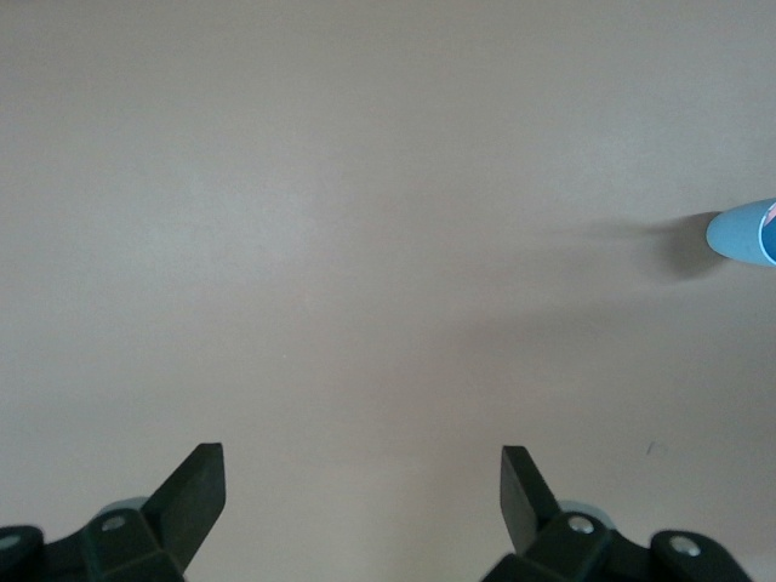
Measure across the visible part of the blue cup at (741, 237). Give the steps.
Real span ≈ 6.1 cm
Endpoints: (741, 206), (741, 260)
Span in the image = 260 - 206 = 54 px
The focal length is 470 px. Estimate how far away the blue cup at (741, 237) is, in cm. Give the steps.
Distance = focal length · real span / span in the image = 470 · 6.1 / 54 = 53.1 cm
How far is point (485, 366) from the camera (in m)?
0.61
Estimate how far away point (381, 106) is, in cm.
57.2
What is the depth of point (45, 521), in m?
0.64
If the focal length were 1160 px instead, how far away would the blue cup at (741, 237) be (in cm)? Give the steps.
Distance = focal length · real span / span in the image = 1160 · 6.1 / 54 = 131.0 cm
